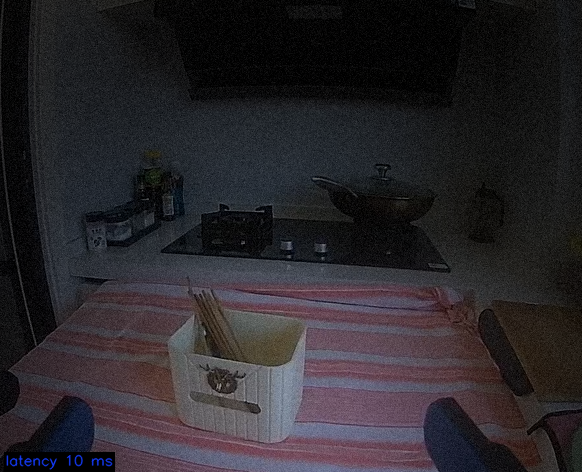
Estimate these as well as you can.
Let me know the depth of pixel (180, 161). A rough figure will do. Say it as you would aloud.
one hundred forty-six centimetres
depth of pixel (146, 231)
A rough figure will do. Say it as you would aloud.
one hundred twenty-two centimetres
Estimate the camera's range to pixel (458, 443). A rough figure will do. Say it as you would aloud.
nine centimetres
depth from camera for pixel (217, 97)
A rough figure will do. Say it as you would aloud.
one hundred thirty-one centimetres
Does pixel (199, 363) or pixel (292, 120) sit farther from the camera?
pixel (292, 120)
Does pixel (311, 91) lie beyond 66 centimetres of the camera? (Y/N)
Y
